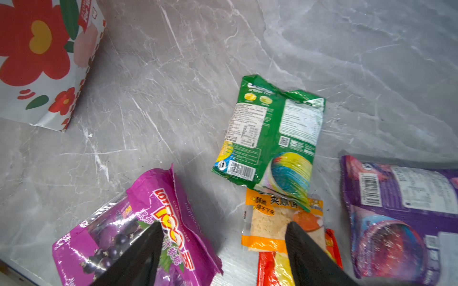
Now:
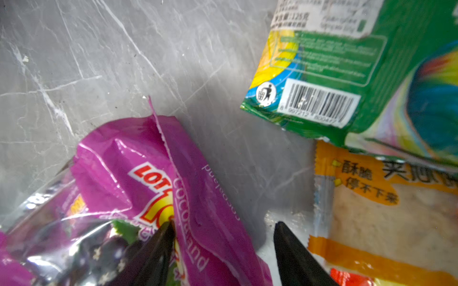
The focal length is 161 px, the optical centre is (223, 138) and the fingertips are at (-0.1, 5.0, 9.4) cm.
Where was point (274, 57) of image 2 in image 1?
[225, 150]
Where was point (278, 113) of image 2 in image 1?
[227, 173]
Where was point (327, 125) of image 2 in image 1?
[246, 179]
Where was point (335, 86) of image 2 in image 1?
[246, 164]
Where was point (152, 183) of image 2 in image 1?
[161, 199]
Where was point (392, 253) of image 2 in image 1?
[271, 236]
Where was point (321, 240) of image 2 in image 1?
[246, 236]
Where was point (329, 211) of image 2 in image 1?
[250, 222]
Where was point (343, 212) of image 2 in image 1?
[254, 221]
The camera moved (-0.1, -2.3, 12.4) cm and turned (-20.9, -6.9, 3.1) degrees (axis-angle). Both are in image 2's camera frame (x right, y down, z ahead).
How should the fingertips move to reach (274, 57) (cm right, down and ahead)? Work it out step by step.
Same point in image 1: (225, 150)
Lens distortion: small, but non-square pixels can throw off triangulation
Depth ≈ 9.1 cm
Right of the camera ≈ 2.9 cm
Down from the camera ≈ -4.3 cm
Offset = (right, down, depth) - fingertips = (2.9, -4.3, 9.1) - (-0.1, 5.0, 9.4) = (3.0, -9.3, -0.3) cm
Is that point where the fingertips would close? no
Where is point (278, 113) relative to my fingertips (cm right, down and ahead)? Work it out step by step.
Same point in image 1: (227, 173)
Lens distortion: small
With the camera's turn undone = (227, 173) rotated by (20.9, 6.9, -3.1) degrees = (247, 113)
Disparity in x = 247 - 278 = -31 px
Pixels from centre = 247 - 223 = 24 px
Depth = (focal length · move right - pixels from centre · move ahead) / disparity = (161 · (-0.1) - 24 · 12.4) / (-31) = (-16.1 - 297.6) / (-31) = -313.7 / (-31) = 10.1 cm
Right of the camera = (x - centre x) · depth / focal length = (278 - 223) · 10.1 / 161 = 3.5 cm
Down from the camera = (y - centre y) · depth / focal length = (113 - 138) · 10.1 / 161 = -1.6 cm
Offset = (right, down, depth) - fingertips = (3.5, -1.6, 10.1) - (-0.1, 5.0, 9.4) = (3.6, -6.6, 0.7) cm
Is that point where the fingertips would close? no
